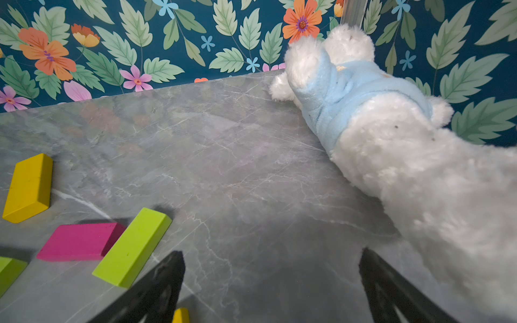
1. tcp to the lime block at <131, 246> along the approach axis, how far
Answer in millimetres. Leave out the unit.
52
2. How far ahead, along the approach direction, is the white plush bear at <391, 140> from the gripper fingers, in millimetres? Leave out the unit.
52
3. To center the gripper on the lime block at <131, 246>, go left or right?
left
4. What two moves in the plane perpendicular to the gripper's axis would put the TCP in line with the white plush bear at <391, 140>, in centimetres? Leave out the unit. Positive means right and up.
(8.5, 4.4)
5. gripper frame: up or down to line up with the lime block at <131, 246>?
down
